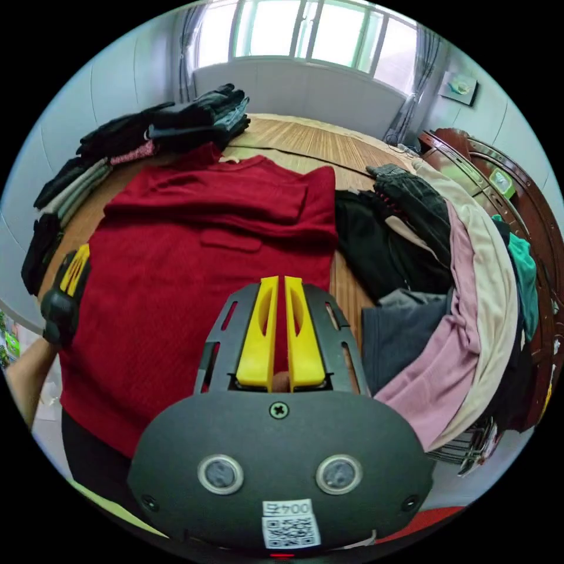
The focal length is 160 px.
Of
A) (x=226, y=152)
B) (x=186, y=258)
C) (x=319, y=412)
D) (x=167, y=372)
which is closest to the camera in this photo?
(x=319, y=412)

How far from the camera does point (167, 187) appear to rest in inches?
13.09

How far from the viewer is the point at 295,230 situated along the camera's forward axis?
30.0cm

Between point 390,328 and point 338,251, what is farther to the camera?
point 338,251

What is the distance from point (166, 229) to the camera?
295mm

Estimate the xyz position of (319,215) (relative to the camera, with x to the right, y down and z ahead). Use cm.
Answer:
(7.4, -14.5, 31.3)

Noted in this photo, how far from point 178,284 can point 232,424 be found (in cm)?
27.1

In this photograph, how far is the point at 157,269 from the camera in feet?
0.839

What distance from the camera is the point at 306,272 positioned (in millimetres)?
288

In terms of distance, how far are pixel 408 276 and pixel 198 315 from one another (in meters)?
0.443

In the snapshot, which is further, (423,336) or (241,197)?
(241,197)

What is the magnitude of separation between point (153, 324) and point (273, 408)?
0.887 ft

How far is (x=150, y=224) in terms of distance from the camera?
0.973ft

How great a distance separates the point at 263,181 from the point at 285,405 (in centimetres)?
47.2

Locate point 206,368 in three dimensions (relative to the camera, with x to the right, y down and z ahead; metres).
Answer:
(-0.035, 0.037, 0.063)

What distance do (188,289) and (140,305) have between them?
0.331ft

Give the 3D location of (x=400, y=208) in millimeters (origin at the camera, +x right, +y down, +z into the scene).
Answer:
(324, -216, 356)

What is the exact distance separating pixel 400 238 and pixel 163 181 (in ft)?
2.217

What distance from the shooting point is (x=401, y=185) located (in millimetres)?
342

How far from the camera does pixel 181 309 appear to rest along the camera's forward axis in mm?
232

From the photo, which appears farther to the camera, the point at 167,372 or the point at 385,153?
the point at 385,153

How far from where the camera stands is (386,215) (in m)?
0.373

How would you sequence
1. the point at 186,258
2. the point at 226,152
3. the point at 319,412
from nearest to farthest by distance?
the point at 319,412
the point at 186,258
the point at 226,152
